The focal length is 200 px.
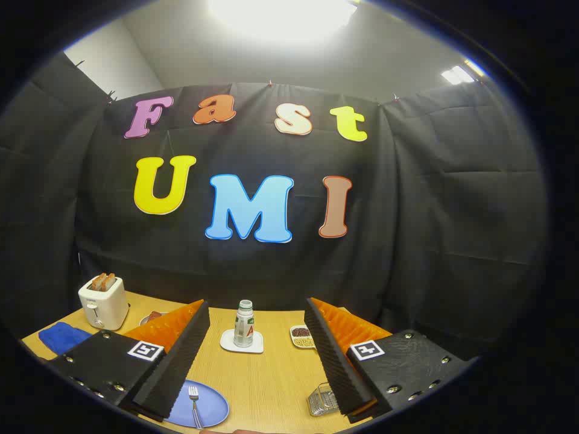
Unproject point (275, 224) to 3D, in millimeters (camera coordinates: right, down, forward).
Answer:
(-53, 34, 784)

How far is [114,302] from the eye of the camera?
380mm

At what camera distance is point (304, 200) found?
806mm

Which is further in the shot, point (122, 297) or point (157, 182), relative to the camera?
point (157, 182)

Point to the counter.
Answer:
[263, 380]

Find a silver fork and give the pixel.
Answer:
(194, 397)

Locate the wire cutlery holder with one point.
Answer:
[322, 399]

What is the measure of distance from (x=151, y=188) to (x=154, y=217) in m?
0.148

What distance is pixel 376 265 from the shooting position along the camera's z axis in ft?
2.715

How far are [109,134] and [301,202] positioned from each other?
3.622ft

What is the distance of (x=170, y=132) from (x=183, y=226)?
19.72 inches

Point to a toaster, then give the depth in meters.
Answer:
(102, 301), 0.324 meters

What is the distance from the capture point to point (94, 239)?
0.620m

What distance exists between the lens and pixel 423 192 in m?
0.726

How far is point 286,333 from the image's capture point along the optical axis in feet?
2.003

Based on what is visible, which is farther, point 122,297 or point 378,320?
point 378,320

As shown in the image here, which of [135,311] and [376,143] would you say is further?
[376,143]

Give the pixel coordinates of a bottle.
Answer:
(244, 324)

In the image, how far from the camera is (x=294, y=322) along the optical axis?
0.704 metres

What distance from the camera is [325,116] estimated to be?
832 mm

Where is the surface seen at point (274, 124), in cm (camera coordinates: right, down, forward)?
(-5.1, -47.1, 78.7)

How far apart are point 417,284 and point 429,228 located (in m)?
0.283
